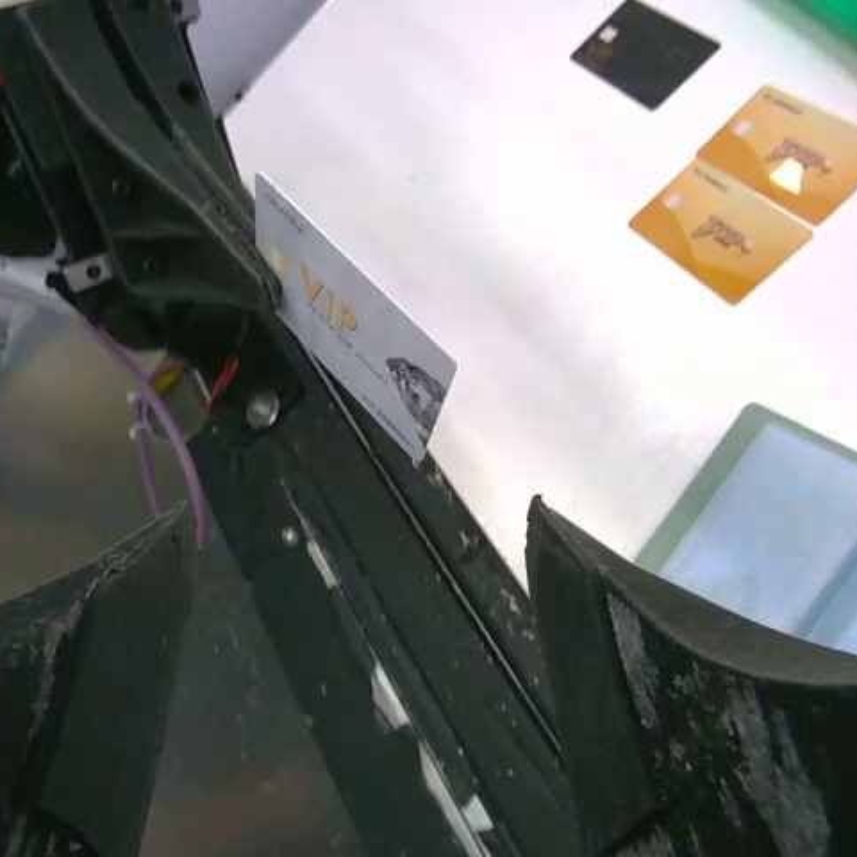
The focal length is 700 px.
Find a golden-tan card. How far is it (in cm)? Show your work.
Position in the image: (790, 150)
Opposite edges: (771, 198), (821, 111)
Size in pixels = √((821 - 771)² + (198 - 111)²) = 100 px
Real size ≈ 5.5 cm
Distance from the camera = focal length × real size / size in pixels = 700 × 5.5 / 100 = 38.5 cm
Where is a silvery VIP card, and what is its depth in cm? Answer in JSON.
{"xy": [361, 338], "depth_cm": 20.3}
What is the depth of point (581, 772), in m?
0.110
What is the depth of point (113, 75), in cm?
22.7
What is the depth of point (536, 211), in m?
0.452
